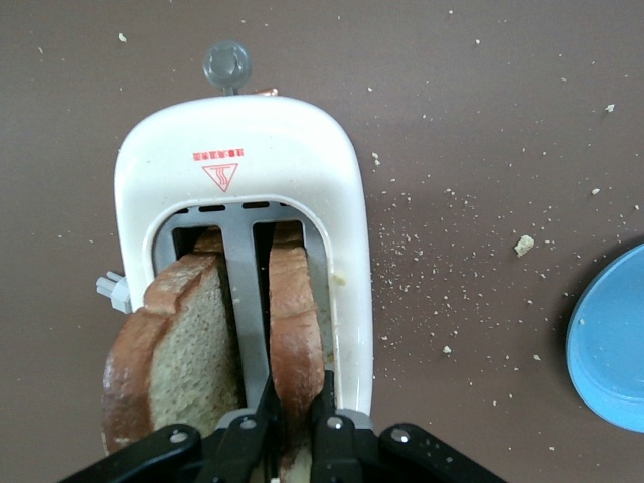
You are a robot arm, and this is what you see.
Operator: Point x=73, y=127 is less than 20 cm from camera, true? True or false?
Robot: false
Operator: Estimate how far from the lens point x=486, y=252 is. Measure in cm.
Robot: 35.6
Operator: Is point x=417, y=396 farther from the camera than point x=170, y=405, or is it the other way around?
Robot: point x=417, y=396
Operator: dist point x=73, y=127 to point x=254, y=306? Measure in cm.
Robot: 26.4
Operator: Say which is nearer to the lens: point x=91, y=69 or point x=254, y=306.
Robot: point x=254, y=306
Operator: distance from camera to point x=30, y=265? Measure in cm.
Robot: 37.3
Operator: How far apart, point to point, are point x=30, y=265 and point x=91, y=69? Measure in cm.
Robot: 19.4
